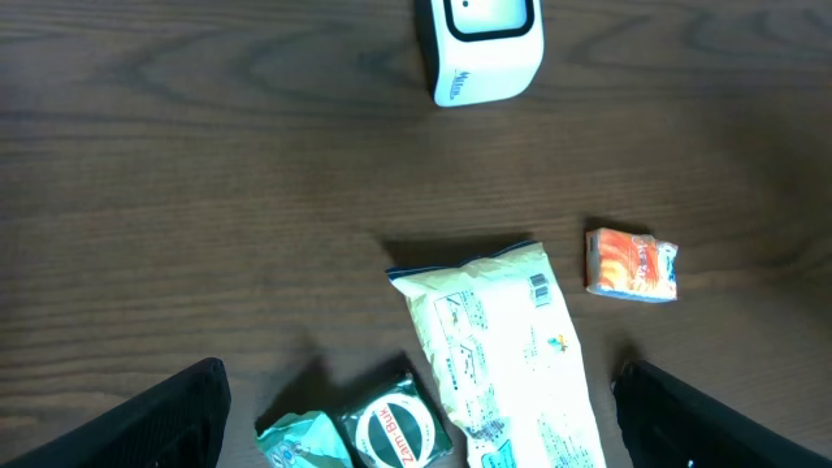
Operator: From the camera's own point of view, is the barcode seen at (541, 298) toward its left or right?
Robot: right
Operator: If you stood in front of the camera looking at it, would the small orange packet seen at (631, 260) be on your right?
Robot: no
